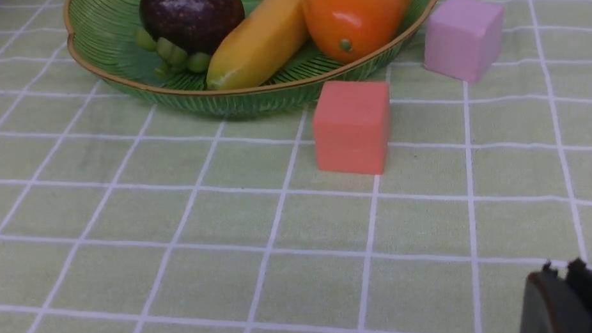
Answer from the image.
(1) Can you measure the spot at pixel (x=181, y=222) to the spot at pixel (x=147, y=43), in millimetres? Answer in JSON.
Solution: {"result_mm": 135}
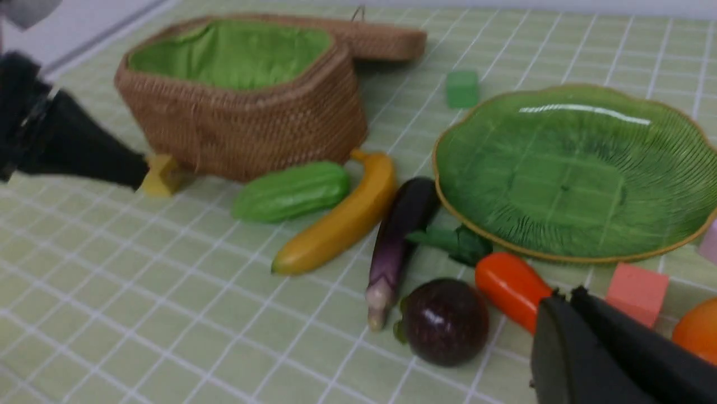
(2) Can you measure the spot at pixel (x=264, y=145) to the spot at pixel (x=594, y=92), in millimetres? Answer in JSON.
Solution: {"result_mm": 338}
